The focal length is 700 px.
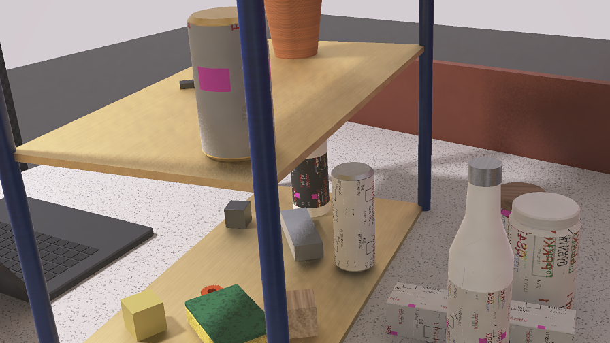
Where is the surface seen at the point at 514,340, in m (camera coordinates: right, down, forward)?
(0.217, 0.175, 0.727)

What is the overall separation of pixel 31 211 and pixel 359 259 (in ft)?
1.82

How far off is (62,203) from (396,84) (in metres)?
0.66

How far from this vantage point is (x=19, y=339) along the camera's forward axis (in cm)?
81.4

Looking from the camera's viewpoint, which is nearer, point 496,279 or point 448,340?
point 496,279

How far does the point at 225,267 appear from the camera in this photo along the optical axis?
3.039ft

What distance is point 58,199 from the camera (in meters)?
1.18

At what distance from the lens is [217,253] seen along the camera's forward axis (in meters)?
0.96

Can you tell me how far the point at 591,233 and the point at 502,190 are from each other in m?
0.20

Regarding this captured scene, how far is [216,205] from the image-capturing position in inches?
44.34

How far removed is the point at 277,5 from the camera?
2.975ft

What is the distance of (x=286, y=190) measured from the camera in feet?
3.75

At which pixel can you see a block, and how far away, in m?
(301, 234), 0.952 m

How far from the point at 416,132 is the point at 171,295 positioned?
67.7cm

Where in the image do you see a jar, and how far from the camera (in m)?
(544, 248), 0.751 m

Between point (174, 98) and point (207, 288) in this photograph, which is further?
point (207, 288)

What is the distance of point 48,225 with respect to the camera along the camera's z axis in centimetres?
106.2

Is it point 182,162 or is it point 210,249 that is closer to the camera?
point 182,162

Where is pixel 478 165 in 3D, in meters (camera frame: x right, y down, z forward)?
(0.153, -0.005, 0.622)

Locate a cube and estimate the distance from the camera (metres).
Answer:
[237,214], 1.019 metres
